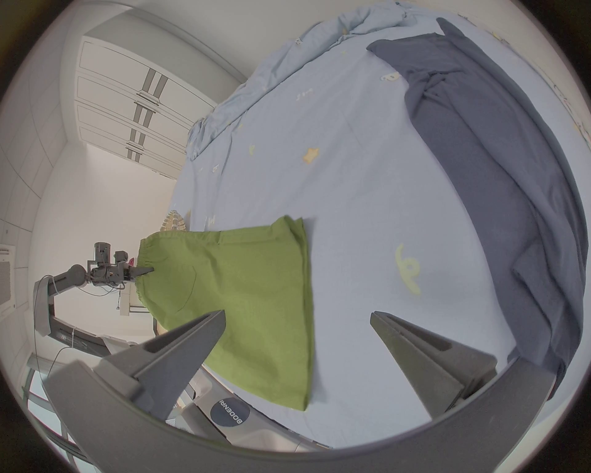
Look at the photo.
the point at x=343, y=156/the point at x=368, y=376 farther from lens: the point at x=343, y=156
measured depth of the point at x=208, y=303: 29.1 centimetres
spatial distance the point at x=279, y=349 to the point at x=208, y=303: 18.7 centimetres
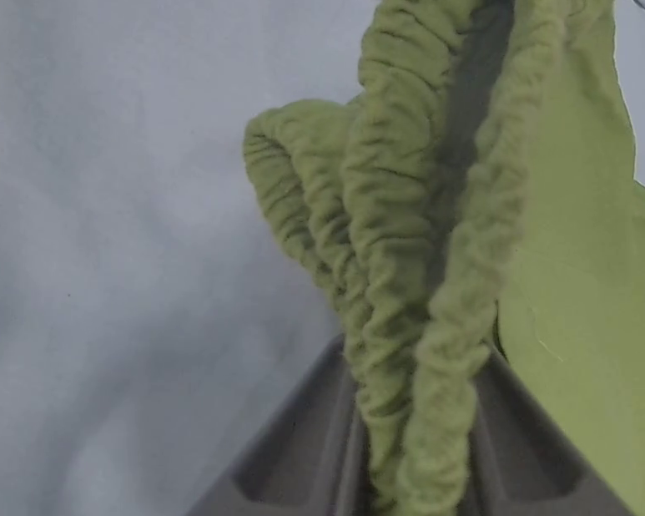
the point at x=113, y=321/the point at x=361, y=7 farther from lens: the point at x=361, y=7
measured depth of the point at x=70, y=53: 11.1 centimetres
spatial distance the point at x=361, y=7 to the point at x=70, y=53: 12.4 centimetres
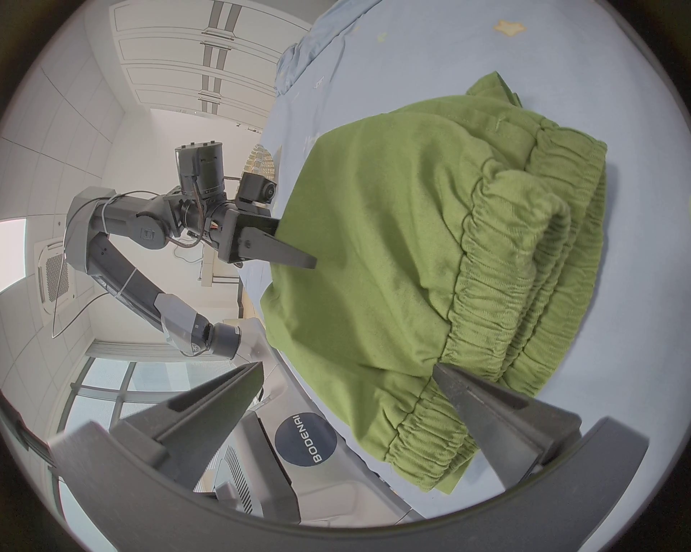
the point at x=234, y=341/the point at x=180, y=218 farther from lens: the point at x=234, y=341
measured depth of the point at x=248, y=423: 19.5 centimetres
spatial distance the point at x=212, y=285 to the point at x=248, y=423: 352.5 centimetres
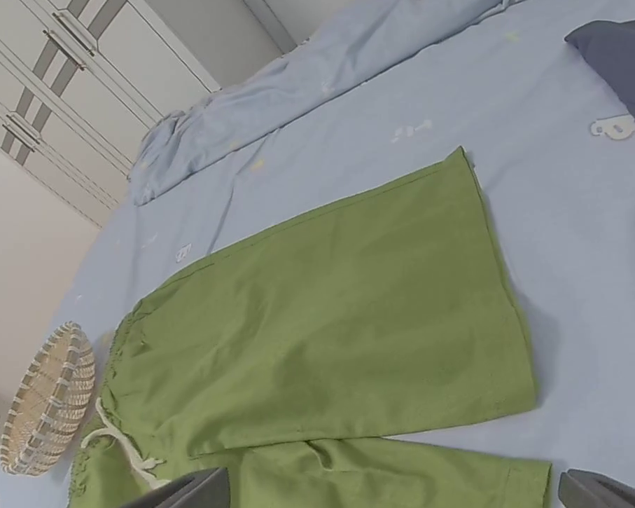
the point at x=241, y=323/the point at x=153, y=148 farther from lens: the point at x=153, y=148
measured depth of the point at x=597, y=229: 19.5 centimetres
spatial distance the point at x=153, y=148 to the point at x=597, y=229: 120.8 centimetres
